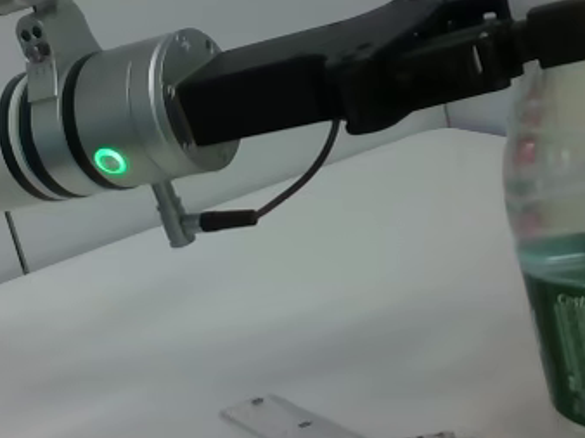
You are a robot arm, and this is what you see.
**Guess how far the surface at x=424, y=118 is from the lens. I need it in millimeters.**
It's roughly 942 millimeters from the lens.

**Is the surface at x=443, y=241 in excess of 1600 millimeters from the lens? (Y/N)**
N

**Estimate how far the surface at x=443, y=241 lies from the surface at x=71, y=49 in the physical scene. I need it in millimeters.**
About 325 millimeters, straight-line.

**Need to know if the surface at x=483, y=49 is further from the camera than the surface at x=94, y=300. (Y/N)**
N

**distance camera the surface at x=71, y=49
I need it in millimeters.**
Roughly 415 millimeters.

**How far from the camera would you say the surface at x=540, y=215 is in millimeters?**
The surface at x=540, y=215 sits about 354 millimeters away.

